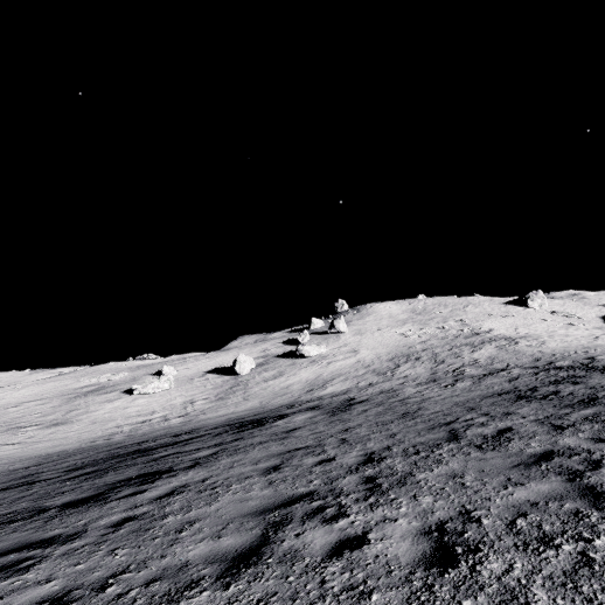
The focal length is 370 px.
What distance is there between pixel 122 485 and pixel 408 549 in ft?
25.6

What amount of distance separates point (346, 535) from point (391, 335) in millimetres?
45949

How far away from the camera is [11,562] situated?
16.8 feet

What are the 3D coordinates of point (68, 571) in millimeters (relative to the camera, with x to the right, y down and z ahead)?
(-2843, 3301, 4513)

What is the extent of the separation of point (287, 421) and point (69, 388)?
37.5m

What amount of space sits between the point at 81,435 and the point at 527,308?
2456 inches

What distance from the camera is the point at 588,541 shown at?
10.9 ft

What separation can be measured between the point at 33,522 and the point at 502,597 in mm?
7995

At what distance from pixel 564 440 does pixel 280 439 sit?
790 centimetres

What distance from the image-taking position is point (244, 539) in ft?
15.2

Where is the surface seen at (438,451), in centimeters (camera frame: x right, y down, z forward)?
(275, 305, 734)

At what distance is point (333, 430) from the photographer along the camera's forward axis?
12053 millimetres

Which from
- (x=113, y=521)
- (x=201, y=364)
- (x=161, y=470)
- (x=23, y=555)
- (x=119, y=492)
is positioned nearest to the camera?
(x=23, y=555)

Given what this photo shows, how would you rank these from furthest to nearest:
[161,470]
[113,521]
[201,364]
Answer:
[201,364] > [161,470] > [113,521]

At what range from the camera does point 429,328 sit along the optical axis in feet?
165

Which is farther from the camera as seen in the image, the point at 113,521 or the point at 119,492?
the point at 119,492

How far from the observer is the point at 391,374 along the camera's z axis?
1142 inches

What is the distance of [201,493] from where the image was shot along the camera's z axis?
23.3ft

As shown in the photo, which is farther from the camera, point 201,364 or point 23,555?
point 201,364

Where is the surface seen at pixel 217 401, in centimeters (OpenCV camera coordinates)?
(-713, 855, 3160)

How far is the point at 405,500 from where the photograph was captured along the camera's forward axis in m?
5.03

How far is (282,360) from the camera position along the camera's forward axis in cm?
4326

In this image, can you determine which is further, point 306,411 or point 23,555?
point 306,411
